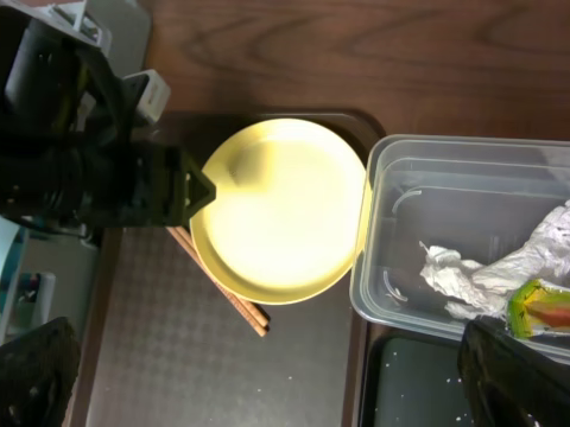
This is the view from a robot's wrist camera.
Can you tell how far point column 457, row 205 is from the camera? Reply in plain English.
Close to 35.3 centimeters.

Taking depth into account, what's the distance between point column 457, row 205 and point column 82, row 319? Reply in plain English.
41.3 centimeters

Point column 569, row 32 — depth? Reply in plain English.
About 36.1 centimeters from the camera.

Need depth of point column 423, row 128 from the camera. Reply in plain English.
Estimated at 37.7 centimeters.

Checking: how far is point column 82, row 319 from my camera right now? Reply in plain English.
It's 42.7 centimeters away.

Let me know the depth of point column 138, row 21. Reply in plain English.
47.5 centimeters, roughly.

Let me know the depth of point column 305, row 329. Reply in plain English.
It's roughly 36.6 centimeters from the lens.

